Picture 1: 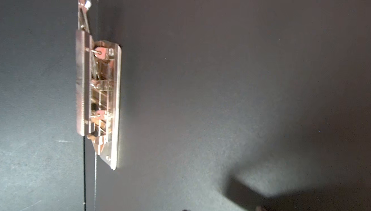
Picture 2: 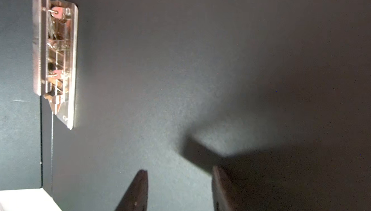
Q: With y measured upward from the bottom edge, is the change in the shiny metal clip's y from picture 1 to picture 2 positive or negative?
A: positive
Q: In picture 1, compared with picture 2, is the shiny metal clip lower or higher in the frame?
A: lower
